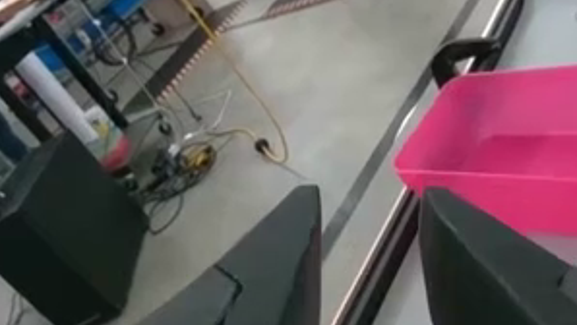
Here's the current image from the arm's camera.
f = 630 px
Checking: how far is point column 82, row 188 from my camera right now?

roughly 274 centimeters

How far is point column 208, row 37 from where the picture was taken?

roughly 486 centimeters

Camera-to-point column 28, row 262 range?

roughly 242 centimeters

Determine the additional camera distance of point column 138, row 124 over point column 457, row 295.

roughly 395 centimeters

